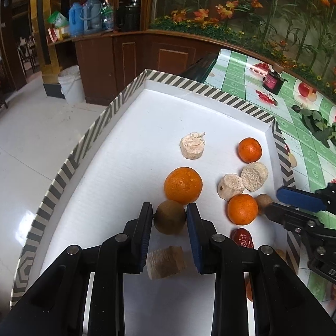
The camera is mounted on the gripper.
How far away does the brown round fruit located at (x=169, y=217) sit from the point where this was shot? Roughly is fine. Answer: Depth: 5 in.
Now determine: the large orange located at (x=183, y=185) or the white tray located at (x=107, y=113), which is farther from the camera? Answer: Farther: the white tray
Estimate depth: the dark red jar located at (x=273, y=81). Roughly is fine. Answer: It's roughly 14 in from the lens.
